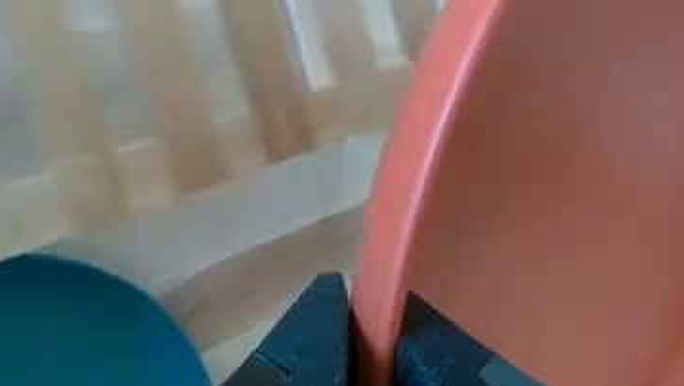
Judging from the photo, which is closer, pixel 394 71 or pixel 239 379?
pixel 239 379

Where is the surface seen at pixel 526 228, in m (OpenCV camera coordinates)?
(0.039, 0.008, 0.134)

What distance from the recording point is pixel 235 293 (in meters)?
0.34

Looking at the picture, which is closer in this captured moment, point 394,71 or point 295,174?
point 394,71

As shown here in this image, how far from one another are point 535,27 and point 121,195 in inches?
4.03

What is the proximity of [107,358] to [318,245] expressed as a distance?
0.437 feet

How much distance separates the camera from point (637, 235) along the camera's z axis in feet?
0.52

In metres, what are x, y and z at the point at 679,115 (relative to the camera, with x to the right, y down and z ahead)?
(0.082, -0.019, 0.156)

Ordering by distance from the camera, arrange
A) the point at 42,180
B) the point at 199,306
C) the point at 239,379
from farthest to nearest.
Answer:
1. the point at 199,306
2. the point at 42,180
3. the point at 239,379

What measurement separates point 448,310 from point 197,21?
0.317 feet

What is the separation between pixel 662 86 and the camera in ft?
0.49

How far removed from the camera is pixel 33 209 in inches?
5.58

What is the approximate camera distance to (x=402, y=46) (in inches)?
7.51

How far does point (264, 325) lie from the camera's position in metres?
0.35

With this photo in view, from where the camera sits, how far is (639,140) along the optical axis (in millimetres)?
149

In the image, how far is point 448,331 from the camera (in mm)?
83

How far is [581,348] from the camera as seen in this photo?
0.512 ft

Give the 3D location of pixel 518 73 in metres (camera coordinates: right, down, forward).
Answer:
(0.033, -0.022, 0.118)

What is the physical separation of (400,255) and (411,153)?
13 millimetres

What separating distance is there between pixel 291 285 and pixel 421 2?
0.691 ft

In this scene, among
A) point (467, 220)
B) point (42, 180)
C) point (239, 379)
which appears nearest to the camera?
point (239, 379)

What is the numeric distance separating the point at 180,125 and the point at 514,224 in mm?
86

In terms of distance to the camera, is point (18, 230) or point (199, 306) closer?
point (18, 230)
